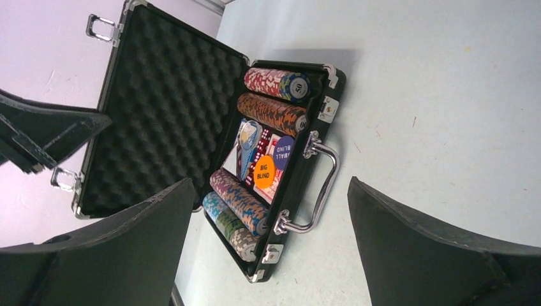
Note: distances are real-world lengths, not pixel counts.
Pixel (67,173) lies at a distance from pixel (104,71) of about 0.445 m.
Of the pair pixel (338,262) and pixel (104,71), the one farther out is pixel (104,71).
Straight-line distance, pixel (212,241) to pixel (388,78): 0.431 m.
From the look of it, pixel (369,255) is 0.116 m from the camera.
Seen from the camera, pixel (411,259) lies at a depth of 0.082 m.
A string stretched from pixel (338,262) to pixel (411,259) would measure 0.240 m.
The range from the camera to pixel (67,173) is 0.364 m.
